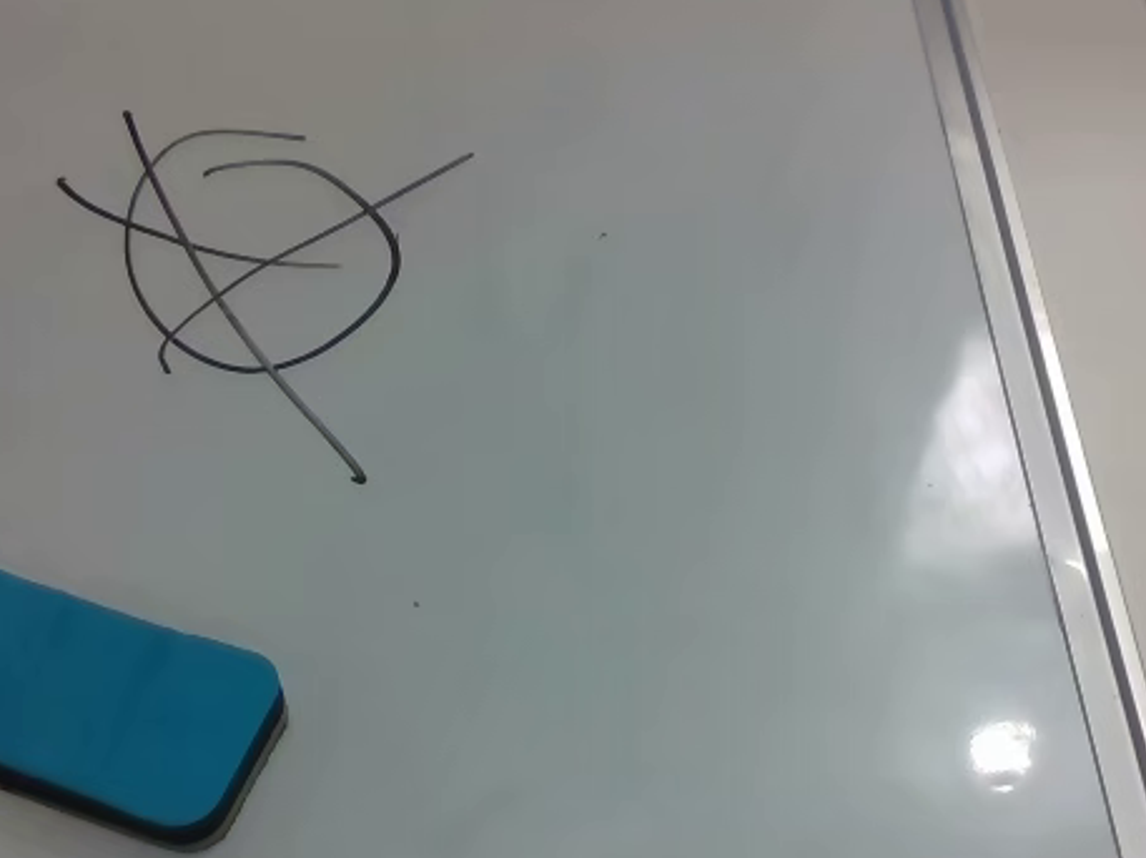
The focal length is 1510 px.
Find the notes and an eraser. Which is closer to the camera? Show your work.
Notes: at (257, 284), depth ≈ 48.2 cm
Eraser: at (56, 696), depth ≈ 37.8 cm
Comparison: 37.8 < 48.2
Answer: eraser
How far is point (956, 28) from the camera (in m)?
0.563
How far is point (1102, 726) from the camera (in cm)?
41.7
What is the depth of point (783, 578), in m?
0.435
